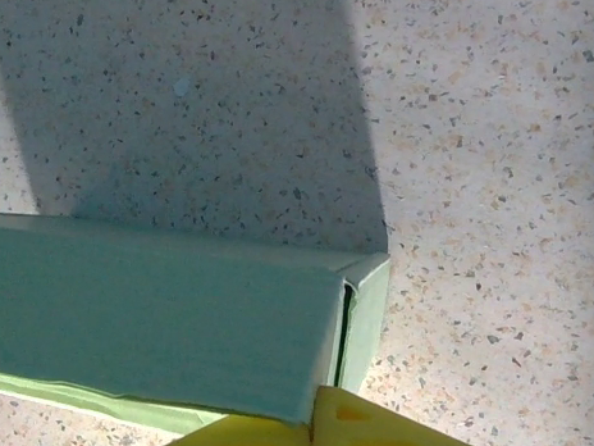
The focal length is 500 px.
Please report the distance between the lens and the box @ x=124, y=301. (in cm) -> Roughly 9.6 centimeters.
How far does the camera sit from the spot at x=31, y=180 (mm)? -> Looks like 245 millimeters.
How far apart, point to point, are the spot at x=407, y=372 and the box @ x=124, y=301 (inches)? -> Roughly 5.4 inches.
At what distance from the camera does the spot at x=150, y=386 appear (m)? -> Approximately 0.080 meters.
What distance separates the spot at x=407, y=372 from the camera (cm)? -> 20.1 centimeters, roughly.
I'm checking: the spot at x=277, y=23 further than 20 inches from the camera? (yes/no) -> No
